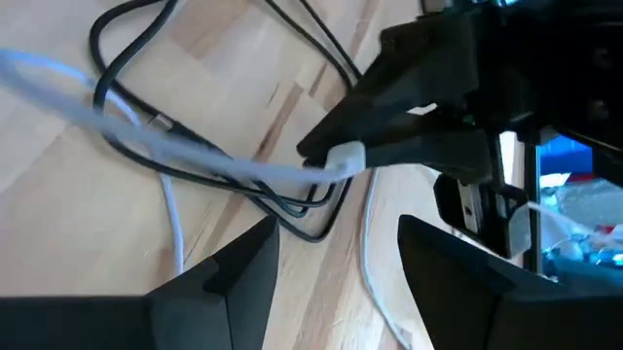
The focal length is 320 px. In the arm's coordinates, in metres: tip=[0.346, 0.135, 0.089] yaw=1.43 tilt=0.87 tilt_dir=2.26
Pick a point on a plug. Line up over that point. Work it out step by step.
Plug: at (343, 158)
Where the gripper would land: (219, 239)
Gap right in the picture ≈ 0.008 m
Gap up in the picture ≈ 0.028 m
Picture right, in the arm's axes = (cos(yaw), sin(yaw)) = (cos(1.43), sin(1.43)) = (0.140, 0.990)
Picture up, in the arm's axes = (-sin(yaw), cos(yaw)) = (-0.990, 0.140)
Move = gap right * picture right + gap up * picture up = 0.008 * (0.140, 0.990) + 0.028 * (-0.990, 0.140) = (-0.027, 0.012) m
Goal = tip + move = (0.346, 0.135) + (-0.027, 0.012) = (0.319, 0.147) m
Length of the move = sqrt((-0.027)^2 + 0.012^2) = 0.030 m
Lined up to begin with (within 0.02 m)? 0.030 >= 0.02, so no
